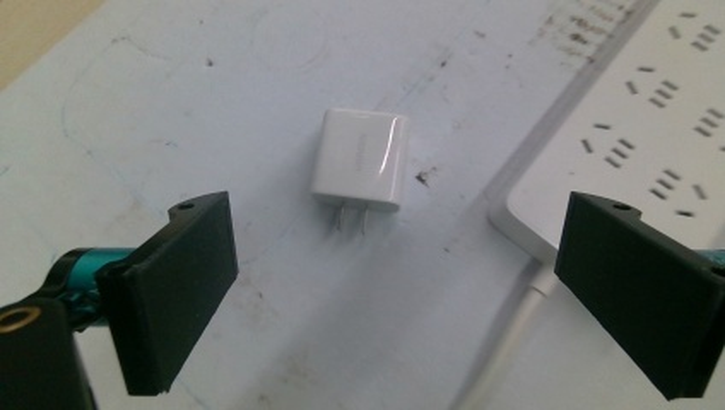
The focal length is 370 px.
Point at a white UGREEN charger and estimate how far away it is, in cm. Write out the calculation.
Location: (363, 144)
Edge pixels: (354, 208), (366, 111)
Span in the image = sqrt((366 - 354)^2 + (208 - 111)^2) = 98 px
Real span: about 5.1 cm
Depth = focal length * real span / span in the image = 370 * 5.1 / 98 = 19.3 cm
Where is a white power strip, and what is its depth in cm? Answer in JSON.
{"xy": [633, 151], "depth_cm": 18.2}
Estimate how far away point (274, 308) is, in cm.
19.9
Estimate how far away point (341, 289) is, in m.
0.200
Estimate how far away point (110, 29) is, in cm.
24.4
